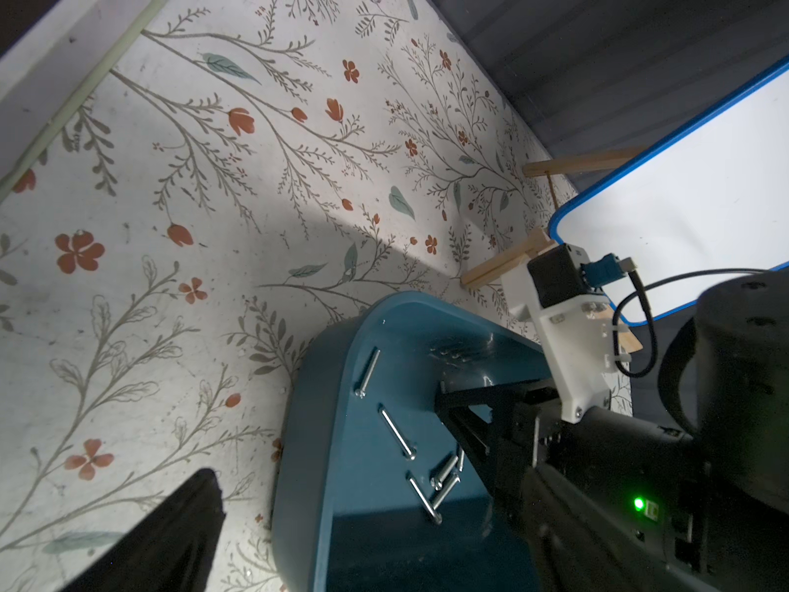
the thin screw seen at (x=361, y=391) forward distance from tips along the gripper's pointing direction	9.8 cm
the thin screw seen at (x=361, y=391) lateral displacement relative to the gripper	left by 0.4 cm
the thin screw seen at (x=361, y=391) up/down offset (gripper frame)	down by 5.6 cm
